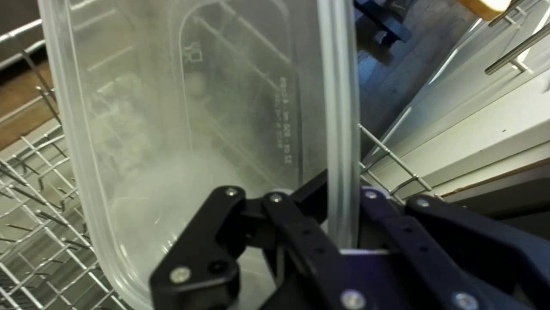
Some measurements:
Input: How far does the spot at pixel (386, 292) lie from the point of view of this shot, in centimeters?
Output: 8.1
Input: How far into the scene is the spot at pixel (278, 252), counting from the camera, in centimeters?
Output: 11.7
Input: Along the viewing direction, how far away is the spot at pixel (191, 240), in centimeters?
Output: 10.0
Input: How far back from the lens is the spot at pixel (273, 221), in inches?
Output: 4.4
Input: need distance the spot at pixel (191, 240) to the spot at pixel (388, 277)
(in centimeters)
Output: 6.0
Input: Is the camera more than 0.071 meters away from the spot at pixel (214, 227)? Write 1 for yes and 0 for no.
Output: 1
